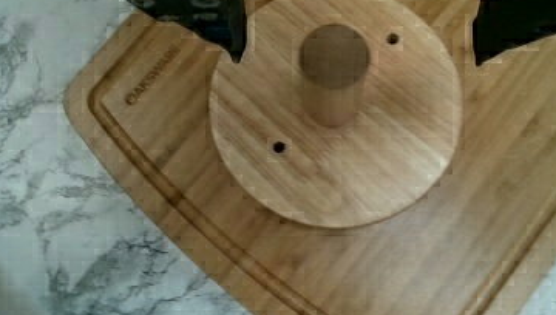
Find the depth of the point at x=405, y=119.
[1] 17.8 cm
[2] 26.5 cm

[2]

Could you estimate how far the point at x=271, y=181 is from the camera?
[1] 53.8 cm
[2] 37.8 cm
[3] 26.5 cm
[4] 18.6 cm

[3]

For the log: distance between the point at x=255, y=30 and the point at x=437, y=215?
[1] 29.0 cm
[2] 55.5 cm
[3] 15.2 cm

[3]

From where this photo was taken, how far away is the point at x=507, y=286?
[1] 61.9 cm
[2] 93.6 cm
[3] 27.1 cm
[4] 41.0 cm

[3]

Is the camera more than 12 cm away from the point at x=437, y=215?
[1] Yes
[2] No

[1]

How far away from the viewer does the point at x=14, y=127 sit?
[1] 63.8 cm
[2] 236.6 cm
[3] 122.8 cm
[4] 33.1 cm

[4]

